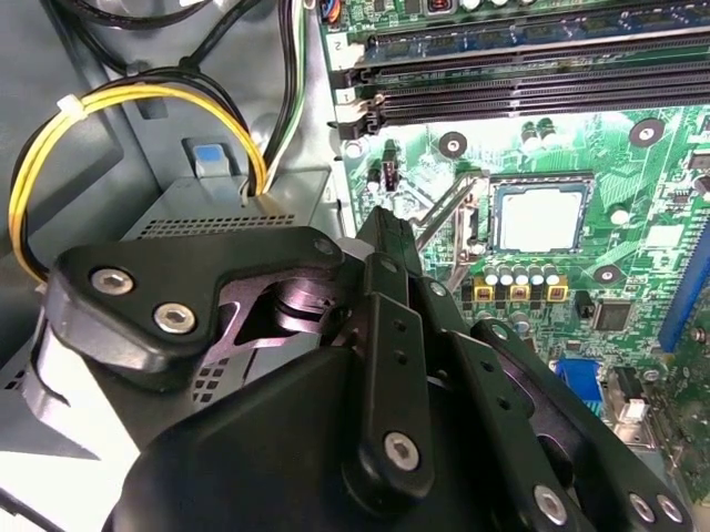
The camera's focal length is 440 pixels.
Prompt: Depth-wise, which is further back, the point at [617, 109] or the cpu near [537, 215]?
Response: the cpu near [537, 215]

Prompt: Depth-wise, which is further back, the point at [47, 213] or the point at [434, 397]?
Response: the point at [47, 213]

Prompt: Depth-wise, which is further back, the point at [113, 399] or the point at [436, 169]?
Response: the point at [436, 169]

